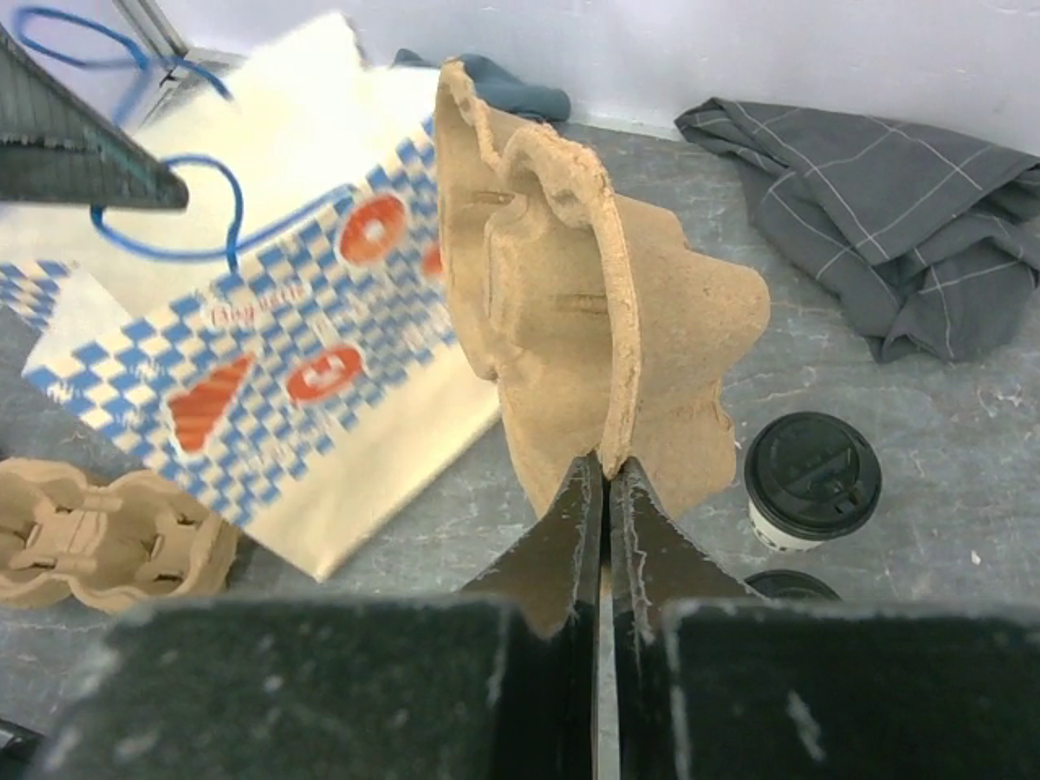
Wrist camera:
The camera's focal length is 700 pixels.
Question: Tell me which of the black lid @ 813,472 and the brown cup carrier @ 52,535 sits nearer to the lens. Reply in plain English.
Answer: Between the black lid @ 813,472 and the brown cup carrier @ 52,535, the one closer to the camera is the black lid.

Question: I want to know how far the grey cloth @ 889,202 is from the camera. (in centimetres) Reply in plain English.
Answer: Relative to the camera, the grey cloth @ 889,202 sits at a depth of 62.2 cm.

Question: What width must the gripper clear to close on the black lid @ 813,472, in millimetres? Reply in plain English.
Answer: To fit around the black lid @ 813,472, the fingers should spread 88 mm.

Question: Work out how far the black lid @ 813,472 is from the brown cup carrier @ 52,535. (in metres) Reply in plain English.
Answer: Between the black lid @ 813,472 and the brown cup carrier @ 52,535, the distance is 0.599 m.

